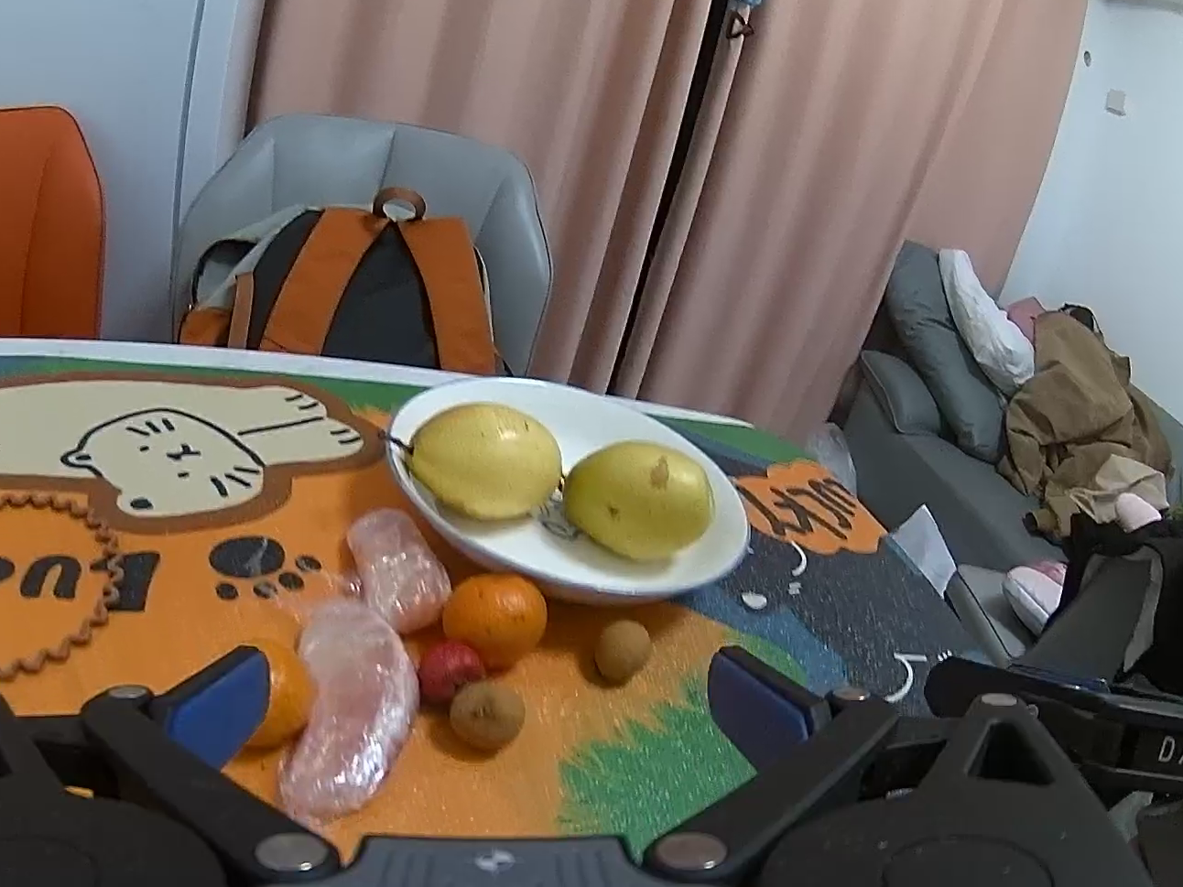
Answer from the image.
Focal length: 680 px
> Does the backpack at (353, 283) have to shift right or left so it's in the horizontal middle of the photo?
Right
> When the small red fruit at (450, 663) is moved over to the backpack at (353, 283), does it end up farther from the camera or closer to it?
Farther
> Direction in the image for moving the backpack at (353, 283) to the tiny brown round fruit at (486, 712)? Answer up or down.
Down
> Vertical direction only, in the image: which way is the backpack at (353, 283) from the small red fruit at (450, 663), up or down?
Up
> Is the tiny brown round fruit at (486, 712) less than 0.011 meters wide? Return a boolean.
False
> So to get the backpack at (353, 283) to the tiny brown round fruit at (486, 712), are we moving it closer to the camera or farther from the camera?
Closer
